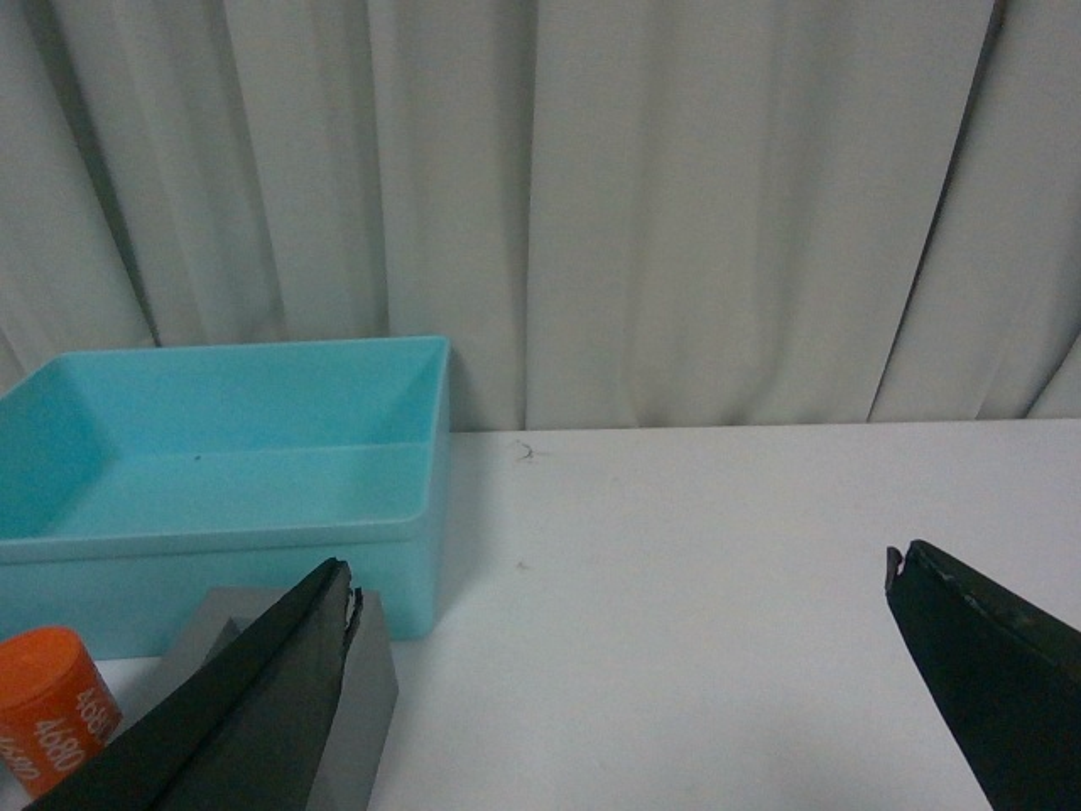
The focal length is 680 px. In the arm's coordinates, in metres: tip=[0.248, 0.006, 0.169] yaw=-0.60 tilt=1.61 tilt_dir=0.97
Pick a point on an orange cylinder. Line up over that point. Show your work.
Orange cylinder: at (51, 718)
Going straight down, the gripper lands: below the image
Offset right in the image ≈ -0.232 m
Offset up in the image ≈ 0.123 m
Image right, in the arm's axes = (cos(yaw), sin(yaw)) = (cos(-0.60), sin(-0.60)) = (0.825, -0.565)
Image up, in the arm's axes = (-sin(yaw), cos(yaw)) = (0.565, 0.825)
Move = offset right × image right + offset up × image up = -0.232 × (0.825, -0.565) + 0.123 × (0.565, 0.825) = (-0.122, 0.233) m
Goal = tip + move = (0.248, 0.006) + (-0.122, 0.233) = (0.126, 0.239) m
Distance to move = √((-0.122)² + 0.233²) = 0.263 m
Lined up already (within 0.02 m)? 0.263 ≥ 0.02, so no
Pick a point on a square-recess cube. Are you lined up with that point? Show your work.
Square-recess cube: at (355, 712)
Going straight down, the gripper lands: below the image
Offset right in the image ≈ -0.098 m
Offset up in the image ≈ 0.132 m
Image right, in the arm's axes = (cos(yaw), sin(yaw)) = (cos(-0.60), sin(-0.60)) = (0.825, -0.565)
Image up, in the arm's axes = (-sin(yaw), cos(yaw)) = (0.565, 0.825)
Move = offset right × image right + offset up × image up = -0.098 × (0.825, -0.565) + 0.132 × (0.565, 0.825) = (-0.006, 0.164) m
Goal = tip + move = (0.248, 0.006) + (-0.006, 0.164) = (0.242, 0.170) m
Distance to move = √((-0.006)² + 0.164²) = 0.164 m
Lined up (within 0.02 m)? 0.164 ≥ 0.02, so no
